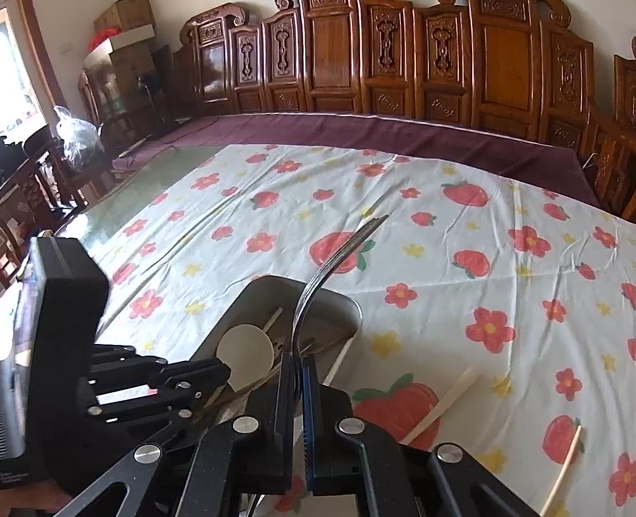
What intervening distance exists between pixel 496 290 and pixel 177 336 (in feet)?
1.249

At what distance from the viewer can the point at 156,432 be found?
12.7 centimetres

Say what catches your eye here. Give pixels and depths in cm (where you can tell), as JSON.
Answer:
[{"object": "plastic fork", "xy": [439, 409], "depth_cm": 23.5}, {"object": "chopstick", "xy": [563, 468]}, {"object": "metal fork", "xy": [325, 274]}]

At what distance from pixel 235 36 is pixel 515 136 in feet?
4.443

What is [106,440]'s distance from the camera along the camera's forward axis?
0.332 feet

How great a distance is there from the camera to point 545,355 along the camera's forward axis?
0.253 metres

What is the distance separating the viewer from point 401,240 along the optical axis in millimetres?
408

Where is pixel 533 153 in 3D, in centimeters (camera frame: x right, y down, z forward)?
(70.5, -35.8, 80.7)

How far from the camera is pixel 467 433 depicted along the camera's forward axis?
21.6cm

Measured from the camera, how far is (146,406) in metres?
0.139

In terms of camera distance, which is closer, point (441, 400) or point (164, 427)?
point (164, 427)

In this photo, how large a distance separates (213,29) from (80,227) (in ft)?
4.387

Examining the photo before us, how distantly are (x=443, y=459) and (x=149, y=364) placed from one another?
19.1 cm

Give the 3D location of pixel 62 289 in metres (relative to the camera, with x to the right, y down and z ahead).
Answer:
(-0.088, 0.009, 0.081)

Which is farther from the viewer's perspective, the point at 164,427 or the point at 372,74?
the point at 372,74

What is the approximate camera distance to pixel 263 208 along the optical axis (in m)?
0.510

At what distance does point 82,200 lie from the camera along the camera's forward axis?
1060 millimetres

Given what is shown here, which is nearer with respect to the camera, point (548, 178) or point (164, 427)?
point (164, 427)
